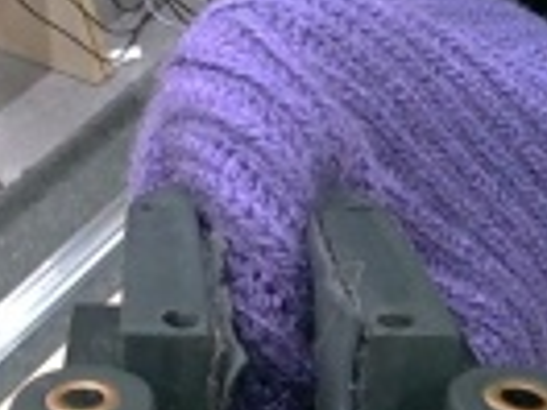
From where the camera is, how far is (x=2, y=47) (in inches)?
76.68

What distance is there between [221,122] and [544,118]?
0.051m

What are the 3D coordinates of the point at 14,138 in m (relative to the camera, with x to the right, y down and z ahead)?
(-0.507, -0.130, 1.706)

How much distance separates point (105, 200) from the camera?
5.094ft

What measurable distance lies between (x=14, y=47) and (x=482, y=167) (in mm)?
1902

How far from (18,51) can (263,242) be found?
1.923 metres

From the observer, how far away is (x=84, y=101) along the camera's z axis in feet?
5.790

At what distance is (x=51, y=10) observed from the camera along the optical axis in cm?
172.8

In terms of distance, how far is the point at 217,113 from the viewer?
0.389 ft

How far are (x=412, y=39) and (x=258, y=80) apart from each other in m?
0.026

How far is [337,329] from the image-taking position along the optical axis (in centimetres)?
8.8

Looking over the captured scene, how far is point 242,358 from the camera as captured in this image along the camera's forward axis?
97mm

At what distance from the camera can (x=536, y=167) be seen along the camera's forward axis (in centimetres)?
13.8

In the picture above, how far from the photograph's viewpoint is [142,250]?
0.091 m

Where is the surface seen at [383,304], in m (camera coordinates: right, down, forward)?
(0.010, 0.009, 0.084)

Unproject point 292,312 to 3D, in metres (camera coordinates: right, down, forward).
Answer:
(0.002, 0.012, 0.099)
